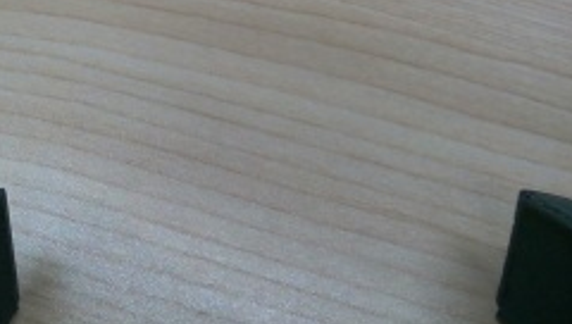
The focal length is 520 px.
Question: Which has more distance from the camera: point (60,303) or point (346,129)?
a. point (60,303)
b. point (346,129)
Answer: b

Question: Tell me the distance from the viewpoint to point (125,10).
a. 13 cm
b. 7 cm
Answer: a

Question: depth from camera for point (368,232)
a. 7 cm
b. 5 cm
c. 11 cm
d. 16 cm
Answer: c

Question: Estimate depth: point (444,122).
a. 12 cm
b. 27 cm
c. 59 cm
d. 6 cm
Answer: a

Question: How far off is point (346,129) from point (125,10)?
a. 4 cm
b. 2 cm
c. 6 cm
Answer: c

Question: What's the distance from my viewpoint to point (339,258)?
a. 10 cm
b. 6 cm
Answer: a

